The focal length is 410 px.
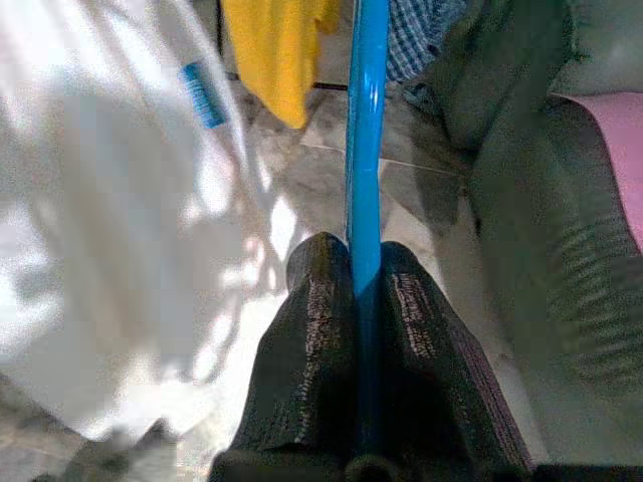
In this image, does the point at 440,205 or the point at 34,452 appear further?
the point at 440,205

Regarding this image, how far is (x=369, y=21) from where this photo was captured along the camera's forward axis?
83 mm

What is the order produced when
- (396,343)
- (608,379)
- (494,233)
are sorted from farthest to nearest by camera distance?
(494,233) → (608,379) → (396,343)

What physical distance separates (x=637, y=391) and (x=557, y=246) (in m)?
0.209

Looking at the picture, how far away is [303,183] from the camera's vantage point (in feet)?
3.154

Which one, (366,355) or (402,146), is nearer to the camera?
(366,355)

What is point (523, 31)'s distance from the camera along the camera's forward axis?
799 mm

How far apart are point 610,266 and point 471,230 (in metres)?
0.427

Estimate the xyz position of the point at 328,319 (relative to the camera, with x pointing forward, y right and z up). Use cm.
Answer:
(6.5, 0.1, -1.3)

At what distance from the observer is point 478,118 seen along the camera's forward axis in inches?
36.40

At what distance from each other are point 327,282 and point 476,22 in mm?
1045

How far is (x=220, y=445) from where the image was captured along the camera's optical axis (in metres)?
0.651

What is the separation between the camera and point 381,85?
0.082m

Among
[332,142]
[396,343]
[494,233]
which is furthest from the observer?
[332,142]

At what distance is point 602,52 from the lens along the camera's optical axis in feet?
1.954

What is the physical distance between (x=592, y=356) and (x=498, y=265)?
0.282 m

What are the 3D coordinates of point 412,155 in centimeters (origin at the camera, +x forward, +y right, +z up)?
(105.1, 23.8, 20.9)

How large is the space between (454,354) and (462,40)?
1.086m

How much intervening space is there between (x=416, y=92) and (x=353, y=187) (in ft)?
3.830

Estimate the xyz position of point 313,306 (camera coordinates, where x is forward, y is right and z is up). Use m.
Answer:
(0.068, -0.001, -0.012)

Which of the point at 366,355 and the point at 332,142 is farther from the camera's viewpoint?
the point at 332,142

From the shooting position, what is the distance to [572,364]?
0.574m

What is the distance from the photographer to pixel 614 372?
502 millimetres
